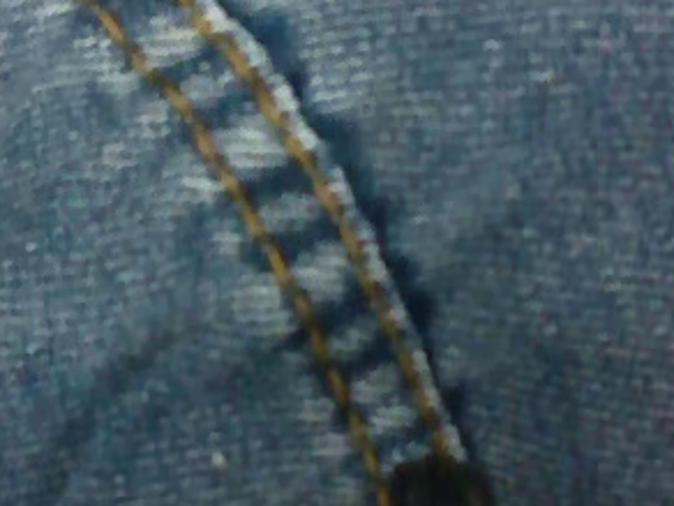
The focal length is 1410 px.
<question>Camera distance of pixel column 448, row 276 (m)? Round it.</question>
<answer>0.12</answer>
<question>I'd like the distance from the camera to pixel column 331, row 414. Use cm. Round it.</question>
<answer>12</answer>
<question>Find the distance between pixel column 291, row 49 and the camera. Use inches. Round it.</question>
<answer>5</answer>
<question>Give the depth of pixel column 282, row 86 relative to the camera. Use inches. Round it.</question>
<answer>5</answer>
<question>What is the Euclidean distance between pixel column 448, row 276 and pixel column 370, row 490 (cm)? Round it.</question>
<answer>2</answer>
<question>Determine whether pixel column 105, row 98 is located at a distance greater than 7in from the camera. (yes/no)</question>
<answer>No</answer>
